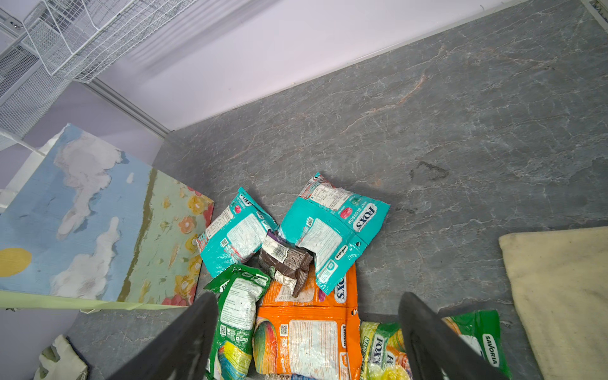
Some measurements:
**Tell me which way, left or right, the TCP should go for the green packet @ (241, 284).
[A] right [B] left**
[B] left

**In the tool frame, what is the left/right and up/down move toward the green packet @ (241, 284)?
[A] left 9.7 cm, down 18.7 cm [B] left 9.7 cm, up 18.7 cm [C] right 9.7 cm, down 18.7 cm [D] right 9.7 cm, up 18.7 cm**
[A] left 9.7 cm, down 18.7 cm

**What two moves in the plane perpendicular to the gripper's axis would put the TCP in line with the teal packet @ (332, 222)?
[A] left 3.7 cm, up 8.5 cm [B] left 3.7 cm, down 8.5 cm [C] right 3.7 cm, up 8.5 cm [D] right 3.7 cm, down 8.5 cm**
[D] right 3.7 cm, down 8.5 cm

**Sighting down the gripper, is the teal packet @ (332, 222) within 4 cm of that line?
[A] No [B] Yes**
[A] No

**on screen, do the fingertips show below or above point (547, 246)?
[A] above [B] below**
[B] below

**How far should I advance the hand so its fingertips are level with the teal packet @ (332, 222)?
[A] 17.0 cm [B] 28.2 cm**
[A] 17.0 cm

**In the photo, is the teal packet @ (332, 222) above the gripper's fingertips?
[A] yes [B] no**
[A] yes

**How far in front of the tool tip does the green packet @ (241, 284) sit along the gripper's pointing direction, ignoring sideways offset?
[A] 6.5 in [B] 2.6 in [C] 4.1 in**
[A] 6.5 in

